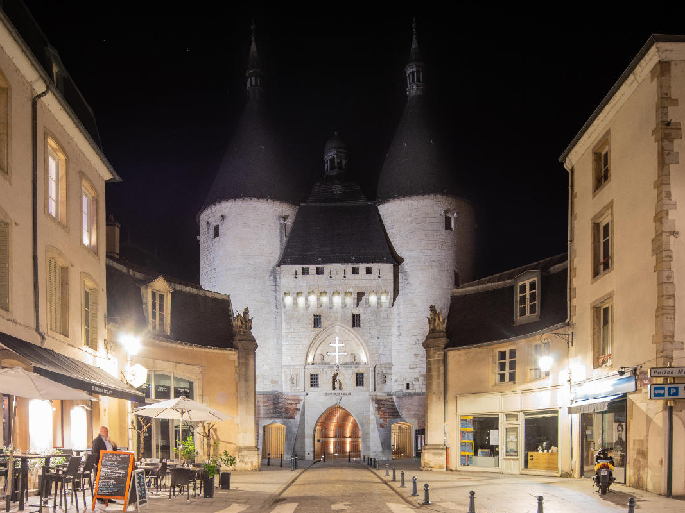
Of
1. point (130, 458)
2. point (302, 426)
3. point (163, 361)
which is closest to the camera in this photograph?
point (130, 458)

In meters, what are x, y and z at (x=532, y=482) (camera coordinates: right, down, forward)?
(5.31, 6.33, 21.66)

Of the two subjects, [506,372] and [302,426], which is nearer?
[506,372]

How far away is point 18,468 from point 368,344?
40.0m

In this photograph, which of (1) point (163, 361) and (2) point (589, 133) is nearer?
(2) point (589, 133)

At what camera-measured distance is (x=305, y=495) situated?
19207mm

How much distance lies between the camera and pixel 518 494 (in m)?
17.7

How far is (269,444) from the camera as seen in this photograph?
167 feet

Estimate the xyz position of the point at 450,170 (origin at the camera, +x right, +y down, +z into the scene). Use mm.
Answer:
(7495, -5960, 53778)

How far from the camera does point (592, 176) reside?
22207 millimetres

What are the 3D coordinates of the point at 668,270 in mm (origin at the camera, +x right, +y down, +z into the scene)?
(7024, 297, 16735)

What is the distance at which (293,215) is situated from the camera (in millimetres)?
55577

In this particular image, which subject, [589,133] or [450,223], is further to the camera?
[450,223]

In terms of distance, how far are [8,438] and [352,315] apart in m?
37.9

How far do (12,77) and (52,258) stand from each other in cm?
442

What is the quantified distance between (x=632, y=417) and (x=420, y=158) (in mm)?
37548

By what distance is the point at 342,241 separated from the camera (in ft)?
176

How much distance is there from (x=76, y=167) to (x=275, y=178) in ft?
116

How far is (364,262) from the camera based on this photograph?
52185 mm

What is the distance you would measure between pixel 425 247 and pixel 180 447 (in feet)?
103

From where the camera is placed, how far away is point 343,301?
171 feet

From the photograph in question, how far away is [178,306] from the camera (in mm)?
31556

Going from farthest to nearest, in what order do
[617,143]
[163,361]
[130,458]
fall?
[163,361]
[617,143]
[130,458]
